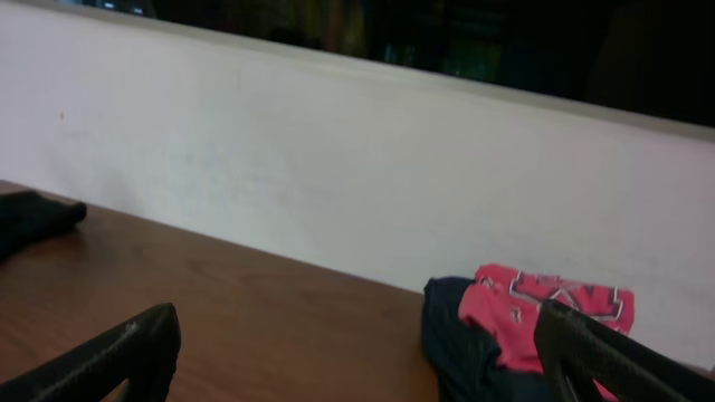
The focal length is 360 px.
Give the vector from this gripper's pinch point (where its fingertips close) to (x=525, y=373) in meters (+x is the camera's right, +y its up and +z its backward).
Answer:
(0.176, -0.144, -0.274)

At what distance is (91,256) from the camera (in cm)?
57.0

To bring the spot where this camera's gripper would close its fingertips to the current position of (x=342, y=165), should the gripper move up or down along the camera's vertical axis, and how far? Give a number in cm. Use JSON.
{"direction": "up", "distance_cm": 9.3}

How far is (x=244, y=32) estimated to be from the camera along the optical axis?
683mm

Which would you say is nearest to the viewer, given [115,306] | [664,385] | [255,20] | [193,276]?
[664,385]

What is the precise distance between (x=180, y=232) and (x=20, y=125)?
15.67 inches

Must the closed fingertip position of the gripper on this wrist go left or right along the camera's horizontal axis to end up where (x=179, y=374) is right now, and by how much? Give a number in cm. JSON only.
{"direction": "left", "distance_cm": 19.3}

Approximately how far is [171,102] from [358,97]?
13.50 inches

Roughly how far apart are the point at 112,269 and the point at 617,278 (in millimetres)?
811

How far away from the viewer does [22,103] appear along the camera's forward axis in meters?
0.711

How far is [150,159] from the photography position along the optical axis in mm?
693

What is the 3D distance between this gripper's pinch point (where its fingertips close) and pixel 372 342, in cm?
45.1

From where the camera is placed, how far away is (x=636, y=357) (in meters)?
0.065

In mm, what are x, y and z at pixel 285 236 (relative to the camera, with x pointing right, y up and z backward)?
(-130, -69, -685)

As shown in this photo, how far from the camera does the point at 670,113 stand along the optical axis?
1.903ft

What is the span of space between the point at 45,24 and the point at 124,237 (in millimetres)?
418

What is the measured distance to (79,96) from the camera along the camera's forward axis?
68.4 cm

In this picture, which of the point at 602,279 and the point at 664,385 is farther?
the point at 602,279

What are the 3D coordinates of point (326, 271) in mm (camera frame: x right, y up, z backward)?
(-51, -135, -675)

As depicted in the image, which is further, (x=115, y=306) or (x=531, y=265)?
(x=531, y=265)

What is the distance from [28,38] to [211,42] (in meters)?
0.370

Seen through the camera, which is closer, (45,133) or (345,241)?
(345,241)

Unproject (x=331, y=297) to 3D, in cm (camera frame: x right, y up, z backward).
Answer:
(-3.8, -16.2, -59.8)

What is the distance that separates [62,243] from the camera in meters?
0.587

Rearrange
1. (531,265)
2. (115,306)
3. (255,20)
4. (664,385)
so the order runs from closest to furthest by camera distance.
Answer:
(664,385), (115,306), (531,265), (255,20)

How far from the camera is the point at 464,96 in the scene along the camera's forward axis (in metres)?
0.566

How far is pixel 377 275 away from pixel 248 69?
42.8cm
